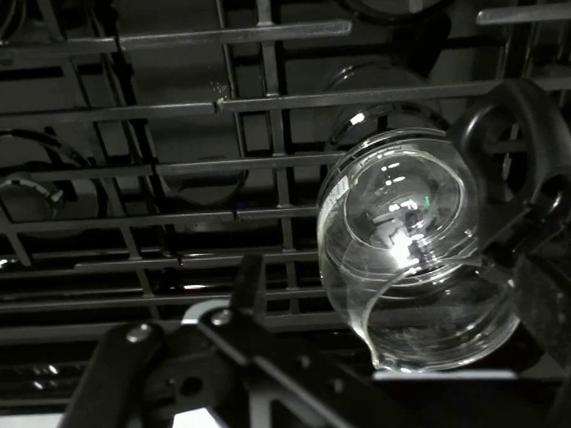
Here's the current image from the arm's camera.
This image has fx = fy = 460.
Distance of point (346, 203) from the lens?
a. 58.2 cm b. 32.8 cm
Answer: b
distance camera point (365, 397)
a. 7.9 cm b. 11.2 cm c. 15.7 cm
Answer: a
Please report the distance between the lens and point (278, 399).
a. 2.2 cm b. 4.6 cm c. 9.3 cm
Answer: c
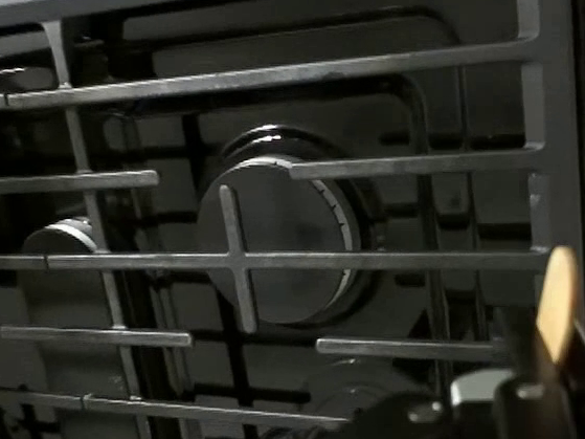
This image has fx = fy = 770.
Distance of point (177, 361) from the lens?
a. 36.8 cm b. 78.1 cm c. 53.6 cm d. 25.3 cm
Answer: c
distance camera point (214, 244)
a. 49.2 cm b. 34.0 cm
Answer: a
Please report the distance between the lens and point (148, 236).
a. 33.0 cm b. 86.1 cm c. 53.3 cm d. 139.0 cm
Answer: c
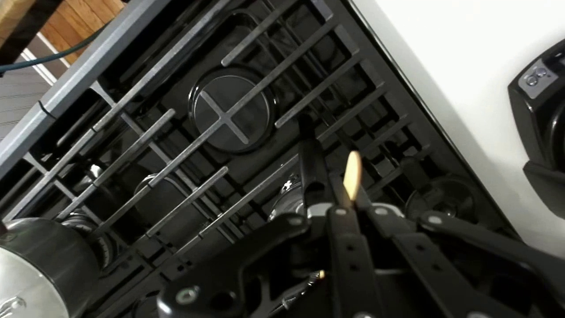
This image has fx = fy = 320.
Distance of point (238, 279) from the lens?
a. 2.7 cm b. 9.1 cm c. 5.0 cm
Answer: b
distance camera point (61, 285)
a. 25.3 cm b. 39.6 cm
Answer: b
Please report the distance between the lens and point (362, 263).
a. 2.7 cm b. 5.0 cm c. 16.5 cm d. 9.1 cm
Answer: d
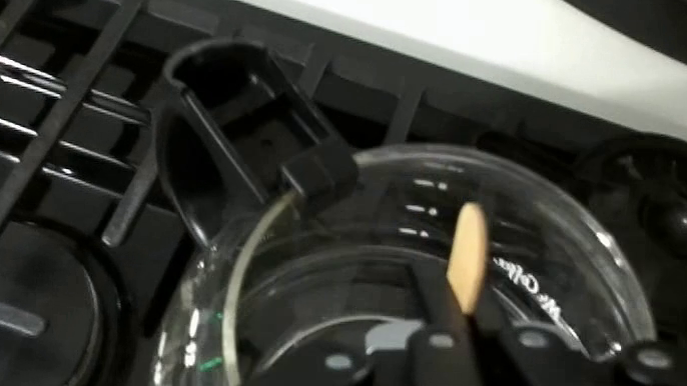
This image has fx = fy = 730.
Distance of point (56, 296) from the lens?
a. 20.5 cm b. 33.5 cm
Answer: b
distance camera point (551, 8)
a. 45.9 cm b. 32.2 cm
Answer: a
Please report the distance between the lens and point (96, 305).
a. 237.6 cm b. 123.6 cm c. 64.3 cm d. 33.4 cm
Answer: d
